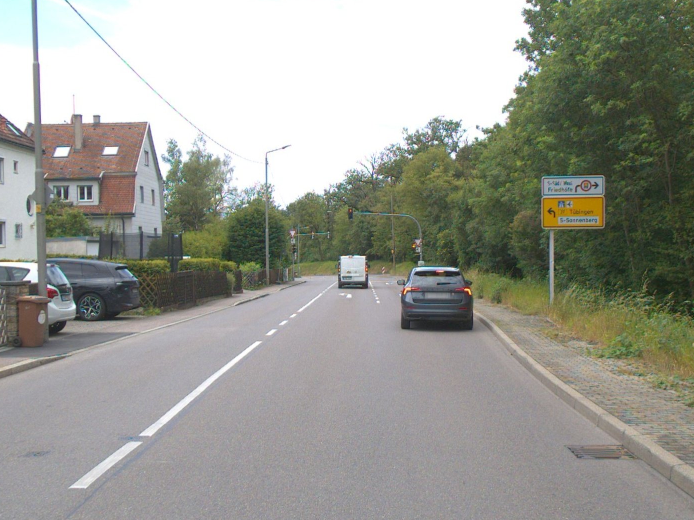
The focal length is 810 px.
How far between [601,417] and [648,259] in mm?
19410

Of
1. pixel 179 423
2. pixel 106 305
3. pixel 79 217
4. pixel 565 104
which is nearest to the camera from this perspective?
pixel 179 423

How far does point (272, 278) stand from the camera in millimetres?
58838

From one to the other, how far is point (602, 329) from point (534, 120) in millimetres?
14612

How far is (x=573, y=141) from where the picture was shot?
2641 centimetres

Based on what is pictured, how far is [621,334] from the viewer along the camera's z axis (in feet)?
44.3

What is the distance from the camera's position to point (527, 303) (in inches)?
972

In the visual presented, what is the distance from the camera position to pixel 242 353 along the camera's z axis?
14.6m

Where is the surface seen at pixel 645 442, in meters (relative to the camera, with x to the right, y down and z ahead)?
(2.53, 1.47, 6.87)

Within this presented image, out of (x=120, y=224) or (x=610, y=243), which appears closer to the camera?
(x=610, y=243)

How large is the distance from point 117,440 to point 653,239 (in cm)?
2341

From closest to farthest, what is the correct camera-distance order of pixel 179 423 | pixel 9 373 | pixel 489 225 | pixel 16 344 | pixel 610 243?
pixel 179 423 → pixel 9 373 → pixel 16 344 → pixel 610 243 → pixel 489 225

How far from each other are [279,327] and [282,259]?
42372 millimetres

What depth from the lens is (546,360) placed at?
1286 centimetres

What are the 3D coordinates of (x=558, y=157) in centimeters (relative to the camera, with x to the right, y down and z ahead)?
(670, -308, 2565)

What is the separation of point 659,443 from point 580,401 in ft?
7.11

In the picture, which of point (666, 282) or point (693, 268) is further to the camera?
point (666, 282)

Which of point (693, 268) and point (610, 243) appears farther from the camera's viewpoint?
point (610, 243)

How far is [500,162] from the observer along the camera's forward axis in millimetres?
50627

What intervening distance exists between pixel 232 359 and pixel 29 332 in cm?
422

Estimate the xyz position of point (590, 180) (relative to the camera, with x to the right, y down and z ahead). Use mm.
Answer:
(8027, -2504, 26667)

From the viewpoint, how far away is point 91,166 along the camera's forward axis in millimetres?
60648

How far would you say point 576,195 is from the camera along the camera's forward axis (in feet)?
70.5
